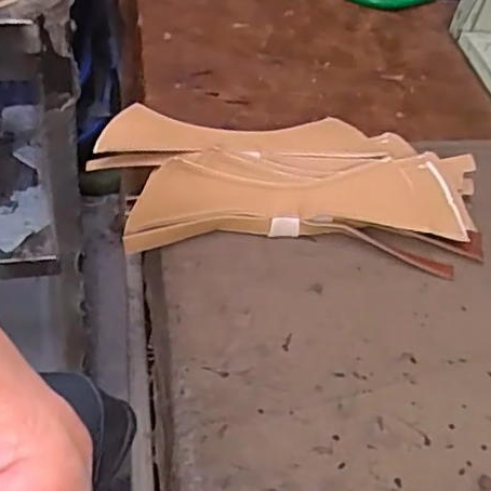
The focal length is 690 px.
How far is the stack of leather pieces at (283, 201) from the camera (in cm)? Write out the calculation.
Edge pixels: (87, 164), (473, 193)
Physical size ~ 26.0 cm
Apparent size = sqrt((473 - 87)**2 + (193 - 164)**2) = 387 px
Distance from the camera = focal length * physical size / apparent size = 690 * 26.0 / 387 = 46.4 cm
